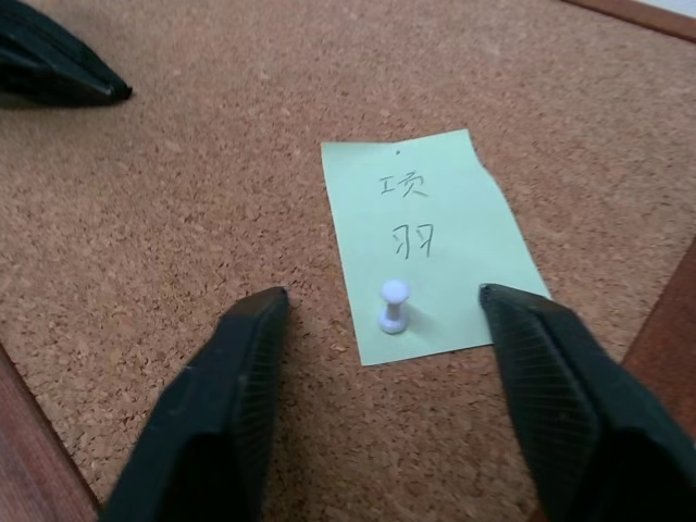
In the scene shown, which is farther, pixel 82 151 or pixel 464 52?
pixel 464 52

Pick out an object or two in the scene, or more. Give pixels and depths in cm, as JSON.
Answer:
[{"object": "white pushpin", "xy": [392, 306], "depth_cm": 9.8}]

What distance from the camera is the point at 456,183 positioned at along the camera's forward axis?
13.1cm

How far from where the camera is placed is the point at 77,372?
0.10 meters

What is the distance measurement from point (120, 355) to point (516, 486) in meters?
0.09

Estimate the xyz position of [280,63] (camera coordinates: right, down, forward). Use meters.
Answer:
(-0.026, -0.081, 0.173)

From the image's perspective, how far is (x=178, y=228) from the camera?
0.12m

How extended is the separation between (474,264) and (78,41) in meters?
0.16

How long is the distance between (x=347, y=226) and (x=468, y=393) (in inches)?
2.14

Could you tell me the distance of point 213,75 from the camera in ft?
0.55

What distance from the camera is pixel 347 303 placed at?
0.11 metres

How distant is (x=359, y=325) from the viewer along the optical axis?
10.4 centimetres

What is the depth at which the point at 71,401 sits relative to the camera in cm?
9.5

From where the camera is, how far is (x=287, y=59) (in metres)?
0.17

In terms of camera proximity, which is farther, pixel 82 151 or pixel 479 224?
pixel 82 151

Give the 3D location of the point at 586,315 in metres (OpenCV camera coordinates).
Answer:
(0.061, 0.014, 0.106)

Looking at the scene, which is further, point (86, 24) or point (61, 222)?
point (86, 24)

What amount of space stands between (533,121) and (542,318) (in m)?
0.10
